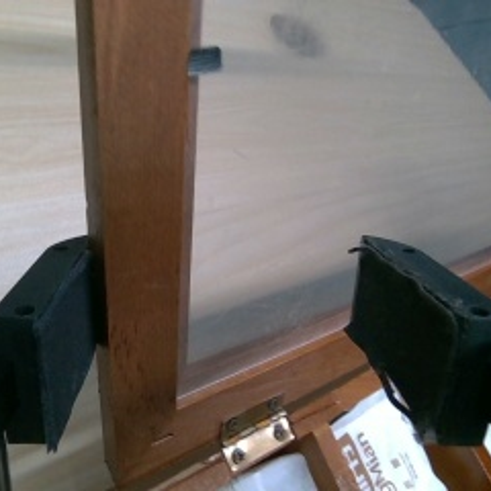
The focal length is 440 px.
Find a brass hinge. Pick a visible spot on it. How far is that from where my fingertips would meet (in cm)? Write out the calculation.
Where the fingertips would meet: at (232, 270), depth ≈ 11.2 cm
Brass hinge: at (256, 432), depth ≈ 13.0 cm
Ahead = object depth - fingertip depth = 13.0 - 11.2 = 1.8 cm
Right of the fingertips ≈ 0.9 cm
Down from the fingertips ≈ 4.9 cm
Distance = √(ahead² + right² + down²) = √(1.8² + 0.9² + 4.9²) = 5.3 cm
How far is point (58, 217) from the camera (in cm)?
19.2
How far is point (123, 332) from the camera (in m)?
0.085
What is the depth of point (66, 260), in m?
0.081
